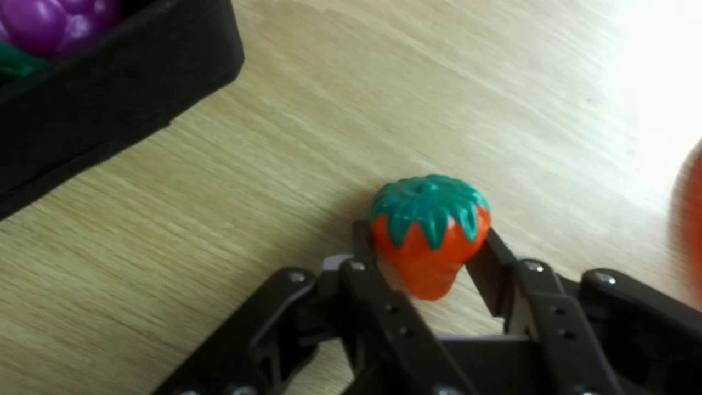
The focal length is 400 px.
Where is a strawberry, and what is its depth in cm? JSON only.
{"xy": [430, 241], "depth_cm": 13.8}
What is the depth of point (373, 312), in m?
0.10
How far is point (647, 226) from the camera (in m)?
0.20
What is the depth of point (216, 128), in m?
0.16
